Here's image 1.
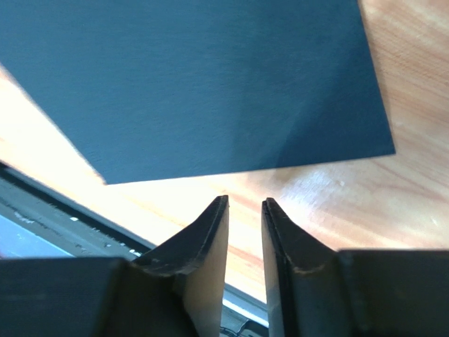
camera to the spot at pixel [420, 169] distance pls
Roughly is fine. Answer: 4 inches
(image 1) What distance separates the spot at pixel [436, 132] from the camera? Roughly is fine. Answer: 4 inches
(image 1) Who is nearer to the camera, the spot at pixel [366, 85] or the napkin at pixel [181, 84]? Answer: the spot at pixel [366, 85]
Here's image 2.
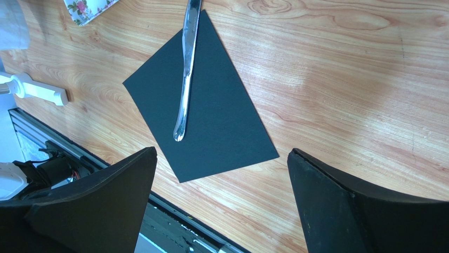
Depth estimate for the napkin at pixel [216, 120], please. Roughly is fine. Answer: 12 inches
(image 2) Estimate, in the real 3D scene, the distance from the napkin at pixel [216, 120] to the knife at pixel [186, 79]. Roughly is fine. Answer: 3 inches
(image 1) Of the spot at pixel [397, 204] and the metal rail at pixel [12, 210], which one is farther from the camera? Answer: the metal rail at pixel [12, 210]
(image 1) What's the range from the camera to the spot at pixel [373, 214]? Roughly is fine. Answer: 5 inches
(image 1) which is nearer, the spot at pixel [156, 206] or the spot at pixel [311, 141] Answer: the spot at pixel [311, 141]
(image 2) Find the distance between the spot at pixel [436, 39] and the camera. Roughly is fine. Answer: 7 inches
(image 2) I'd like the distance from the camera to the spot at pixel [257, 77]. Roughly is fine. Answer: 10 inches
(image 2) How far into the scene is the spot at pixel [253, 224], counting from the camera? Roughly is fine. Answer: 14 inches
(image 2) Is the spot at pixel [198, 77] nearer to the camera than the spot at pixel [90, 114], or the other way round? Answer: the spot at pixel [198, 77]
